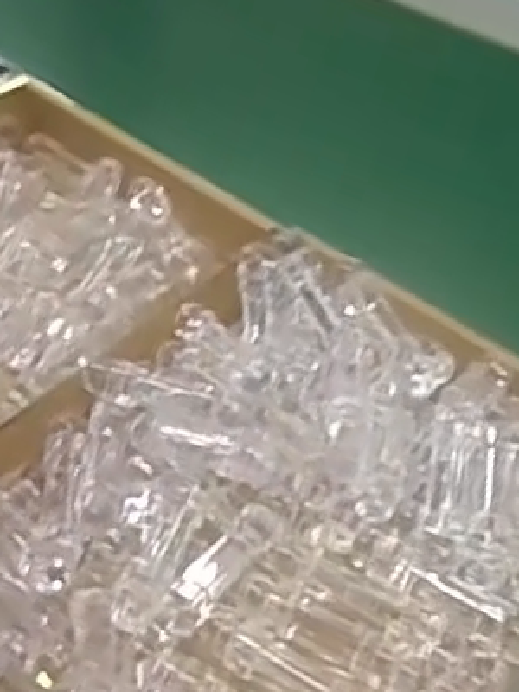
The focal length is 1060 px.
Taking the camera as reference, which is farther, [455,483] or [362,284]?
[362,284]

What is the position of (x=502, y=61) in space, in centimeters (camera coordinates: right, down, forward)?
(23.5, -27.6, 101.8)

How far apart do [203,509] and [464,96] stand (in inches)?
25.33

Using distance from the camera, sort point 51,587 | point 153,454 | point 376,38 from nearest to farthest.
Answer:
point 51,587 < point 153,454 < point 376,38

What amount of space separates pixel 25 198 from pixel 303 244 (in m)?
0.230

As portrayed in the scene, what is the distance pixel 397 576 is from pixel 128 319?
221 millimetres

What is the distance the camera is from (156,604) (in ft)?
1.605

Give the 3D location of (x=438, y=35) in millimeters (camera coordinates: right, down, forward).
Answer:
(176, -305, 1030)

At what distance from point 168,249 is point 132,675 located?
290mm

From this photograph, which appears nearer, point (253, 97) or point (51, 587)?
point (51, 587)

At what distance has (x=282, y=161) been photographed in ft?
3.690

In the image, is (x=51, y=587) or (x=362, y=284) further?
(x=362, y=284)

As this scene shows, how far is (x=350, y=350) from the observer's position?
1.841 feet

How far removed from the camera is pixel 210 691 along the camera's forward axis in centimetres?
45.8

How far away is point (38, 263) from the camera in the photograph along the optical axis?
2.191ft

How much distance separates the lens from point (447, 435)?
515 millimetres

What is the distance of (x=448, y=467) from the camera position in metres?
0.509

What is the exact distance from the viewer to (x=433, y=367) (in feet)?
1.873

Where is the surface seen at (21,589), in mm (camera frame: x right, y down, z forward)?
(-112, 114, 498)

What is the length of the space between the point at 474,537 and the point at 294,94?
70.8cm

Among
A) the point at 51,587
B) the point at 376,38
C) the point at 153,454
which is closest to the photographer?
the point at 51,587

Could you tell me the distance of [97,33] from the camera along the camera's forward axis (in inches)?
46.40

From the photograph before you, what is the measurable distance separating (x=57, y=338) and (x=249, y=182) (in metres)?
0.561
